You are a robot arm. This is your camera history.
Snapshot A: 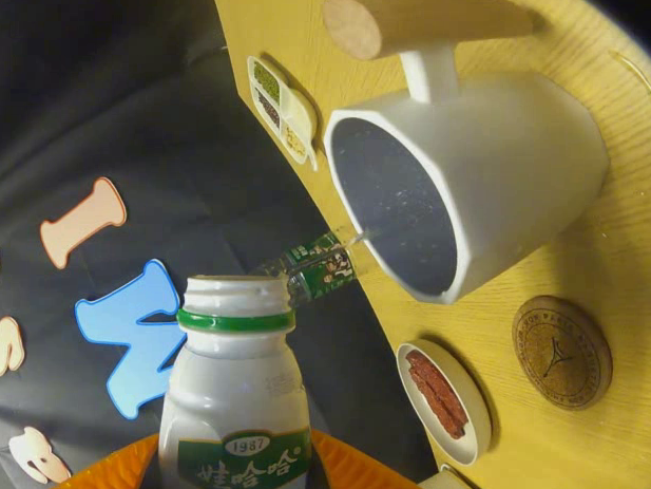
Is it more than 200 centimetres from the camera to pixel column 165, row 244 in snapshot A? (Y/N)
N
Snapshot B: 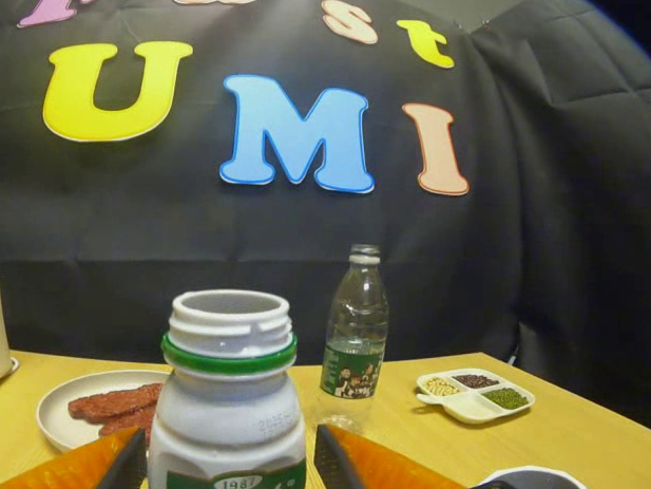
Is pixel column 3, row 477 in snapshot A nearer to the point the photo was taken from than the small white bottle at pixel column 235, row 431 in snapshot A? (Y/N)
N
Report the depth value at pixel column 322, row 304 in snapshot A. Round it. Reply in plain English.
74 centimetres or so.
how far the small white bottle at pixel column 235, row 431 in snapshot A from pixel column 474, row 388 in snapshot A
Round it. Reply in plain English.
approx 31 centimetres
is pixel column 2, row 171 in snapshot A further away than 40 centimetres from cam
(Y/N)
Y
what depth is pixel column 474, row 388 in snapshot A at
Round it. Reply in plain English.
Maybe 31 centimetres.
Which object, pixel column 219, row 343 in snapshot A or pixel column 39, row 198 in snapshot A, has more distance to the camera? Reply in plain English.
Pixel column 39, row 198 in snapshot A is deeper.
